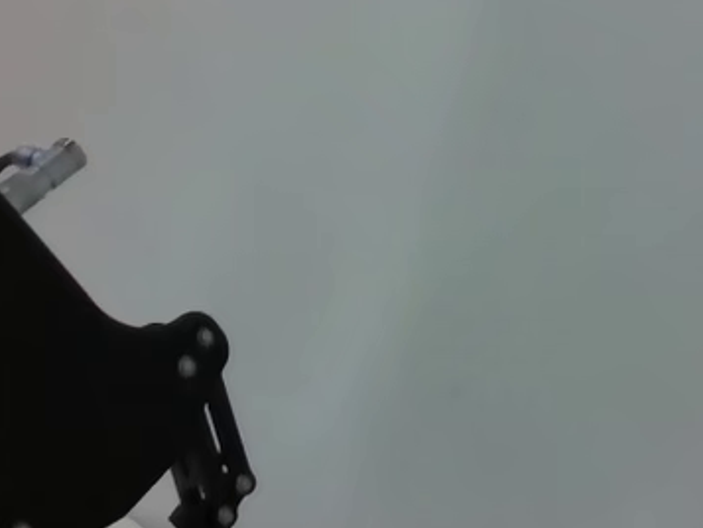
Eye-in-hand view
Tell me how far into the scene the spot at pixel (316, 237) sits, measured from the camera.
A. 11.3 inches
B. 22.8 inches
B.
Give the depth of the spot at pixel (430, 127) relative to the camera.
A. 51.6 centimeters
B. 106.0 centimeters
A.
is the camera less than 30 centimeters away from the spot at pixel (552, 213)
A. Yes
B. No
B.
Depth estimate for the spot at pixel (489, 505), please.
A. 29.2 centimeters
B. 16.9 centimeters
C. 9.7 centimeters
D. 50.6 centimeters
D.
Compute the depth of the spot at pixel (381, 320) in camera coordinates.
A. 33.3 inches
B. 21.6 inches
B.
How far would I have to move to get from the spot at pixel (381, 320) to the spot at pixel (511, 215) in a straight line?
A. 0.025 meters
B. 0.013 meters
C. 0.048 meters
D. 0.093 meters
D.
